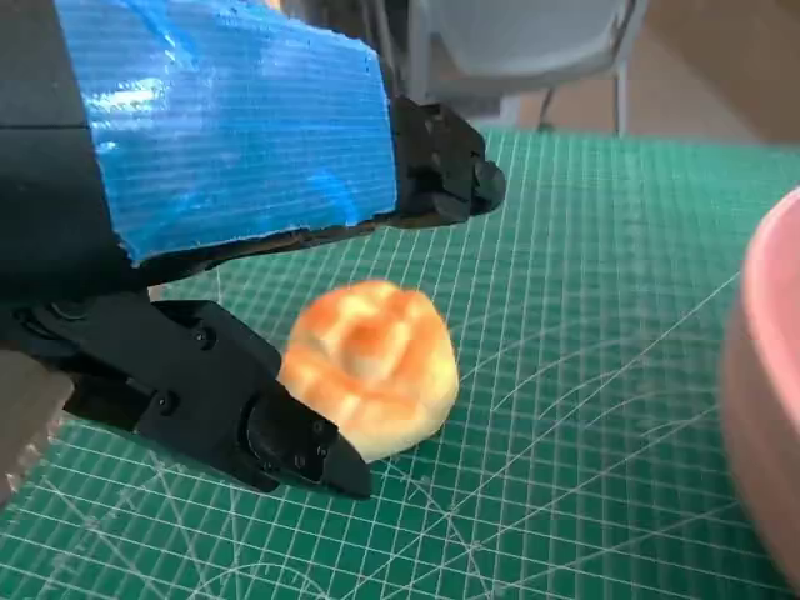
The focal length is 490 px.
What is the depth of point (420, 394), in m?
0.188
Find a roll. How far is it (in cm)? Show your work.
Location: (371, 366)
Edges: (312, 303), (444, 421)
Apparent span = sqrt((444 - 312)^2 + (421 - 303)^2) = 177 px
Real span: about 7.3 cm
Distance from the camera = focal length * real span / apparent span = 490 * 7.3 / 177 = 20.2 cm
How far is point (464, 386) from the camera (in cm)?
22.3
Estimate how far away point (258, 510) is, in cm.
19.4
